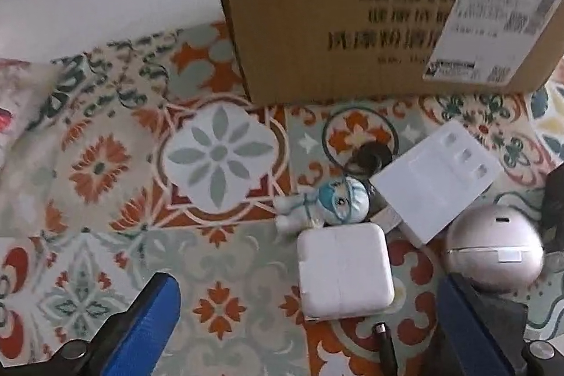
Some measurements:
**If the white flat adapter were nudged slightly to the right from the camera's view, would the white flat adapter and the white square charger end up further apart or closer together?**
Further apart.

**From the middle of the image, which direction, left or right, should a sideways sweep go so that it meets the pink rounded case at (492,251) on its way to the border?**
Right.

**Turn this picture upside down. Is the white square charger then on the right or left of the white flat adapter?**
Right.

